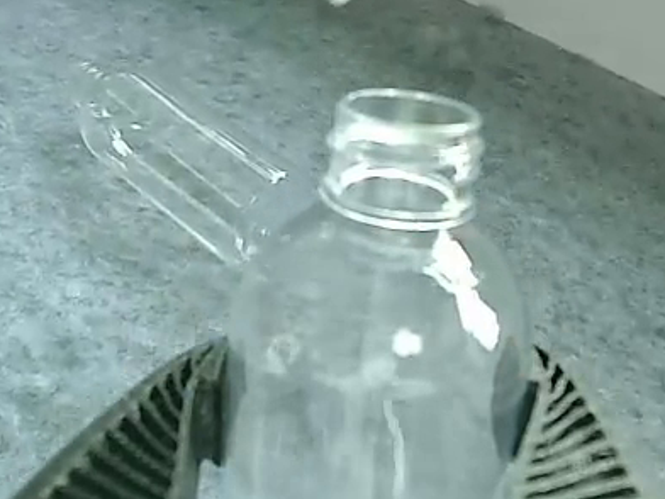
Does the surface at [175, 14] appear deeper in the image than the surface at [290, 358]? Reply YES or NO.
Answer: YES
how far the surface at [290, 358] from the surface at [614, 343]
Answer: 21.2 cm
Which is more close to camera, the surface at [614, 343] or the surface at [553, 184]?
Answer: the surface at [614, 343]
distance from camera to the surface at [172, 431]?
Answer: 10.0 cm
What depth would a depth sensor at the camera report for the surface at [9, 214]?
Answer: 27.6 cm
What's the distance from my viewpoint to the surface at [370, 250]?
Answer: 9.9 cm
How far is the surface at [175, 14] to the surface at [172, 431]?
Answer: 34.6 cm
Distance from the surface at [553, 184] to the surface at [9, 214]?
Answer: 23.2 cm
